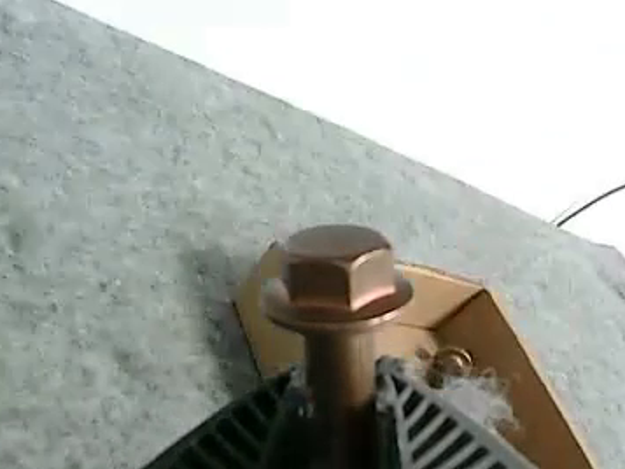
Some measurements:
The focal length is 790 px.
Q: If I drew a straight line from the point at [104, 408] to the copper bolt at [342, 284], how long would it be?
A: Approximately 19.0 cm.
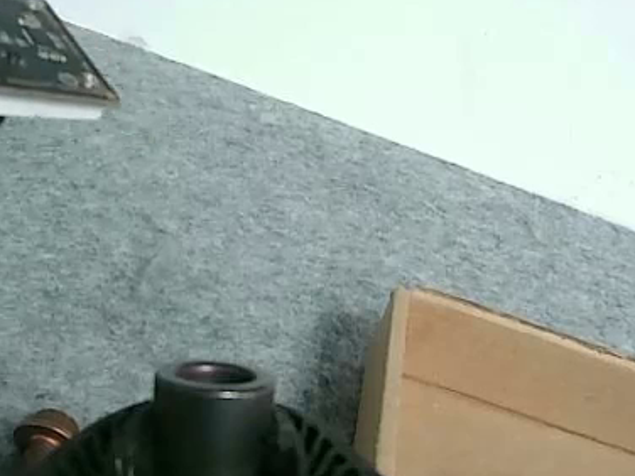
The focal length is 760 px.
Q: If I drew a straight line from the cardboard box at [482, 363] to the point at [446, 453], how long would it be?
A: Approximately 3.7 cm.
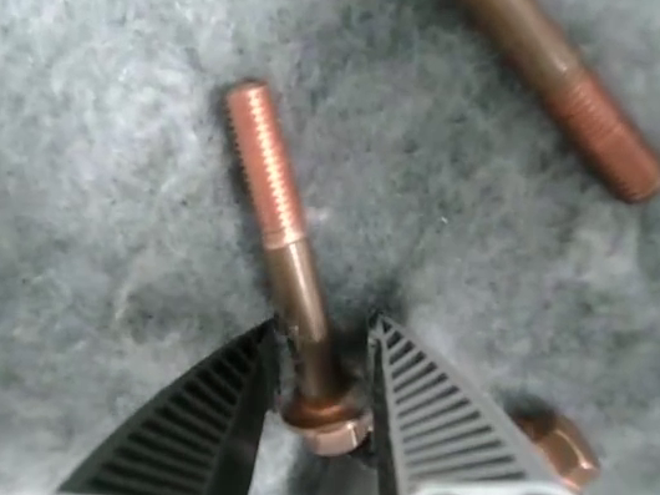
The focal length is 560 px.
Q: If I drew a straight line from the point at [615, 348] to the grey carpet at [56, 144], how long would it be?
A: Approximately 12.2 cm.
